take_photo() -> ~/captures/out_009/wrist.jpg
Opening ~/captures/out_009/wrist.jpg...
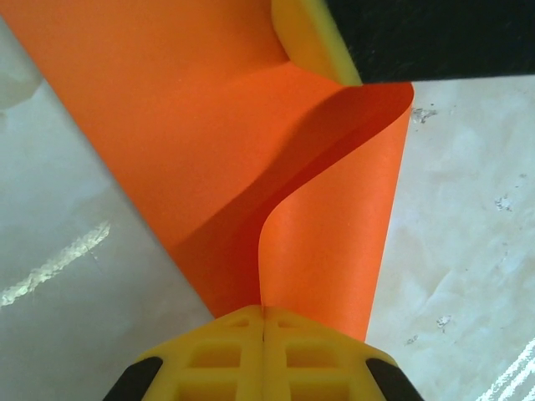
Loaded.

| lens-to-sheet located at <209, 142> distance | 97 mm |
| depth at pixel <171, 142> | 94 mm |
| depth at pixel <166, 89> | 93 mm |
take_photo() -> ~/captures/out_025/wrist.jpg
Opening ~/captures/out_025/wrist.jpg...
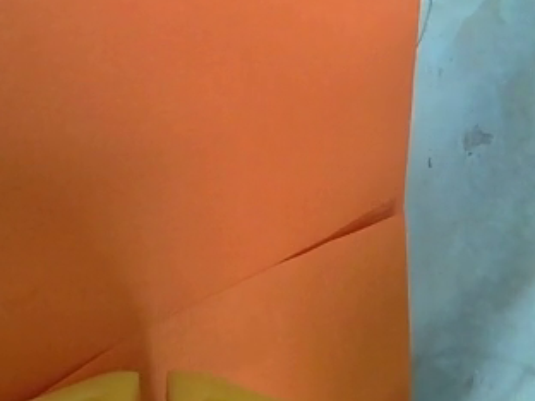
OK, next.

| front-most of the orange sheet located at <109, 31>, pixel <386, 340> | the orange sheet located at <109, 31> |
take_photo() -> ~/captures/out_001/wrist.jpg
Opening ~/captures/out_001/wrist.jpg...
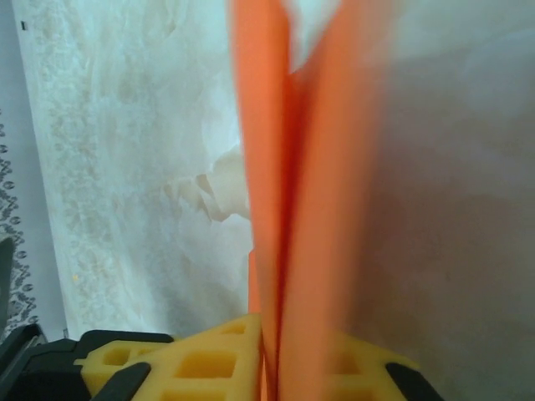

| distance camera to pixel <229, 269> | 137 mm |
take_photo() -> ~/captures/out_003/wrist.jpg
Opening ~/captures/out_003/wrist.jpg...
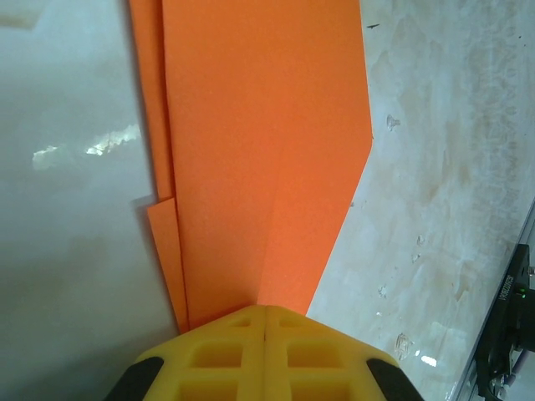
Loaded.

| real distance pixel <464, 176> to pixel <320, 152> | 173 mm |
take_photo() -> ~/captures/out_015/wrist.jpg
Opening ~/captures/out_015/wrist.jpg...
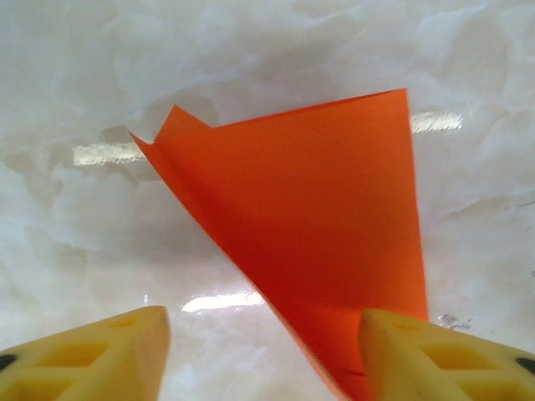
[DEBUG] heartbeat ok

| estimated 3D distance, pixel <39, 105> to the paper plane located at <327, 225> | 105 mm |
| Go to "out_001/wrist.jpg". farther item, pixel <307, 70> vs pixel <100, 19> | pixel <100, 19> |
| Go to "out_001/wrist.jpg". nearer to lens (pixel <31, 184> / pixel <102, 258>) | pixel <102, 258> |
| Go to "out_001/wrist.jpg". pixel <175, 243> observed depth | 172 mm |
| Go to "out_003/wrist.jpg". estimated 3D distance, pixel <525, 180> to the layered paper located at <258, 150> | 463 mm |
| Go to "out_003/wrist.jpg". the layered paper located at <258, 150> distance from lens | 91 mm |
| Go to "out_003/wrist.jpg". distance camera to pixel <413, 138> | 167 mm |
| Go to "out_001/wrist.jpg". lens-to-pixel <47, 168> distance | 449 mm |
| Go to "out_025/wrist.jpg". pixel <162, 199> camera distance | 89 mm |
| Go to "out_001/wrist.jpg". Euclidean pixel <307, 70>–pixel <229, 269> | 84 mm |
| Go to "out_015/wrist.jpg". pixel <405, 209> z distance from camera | 115 mm |
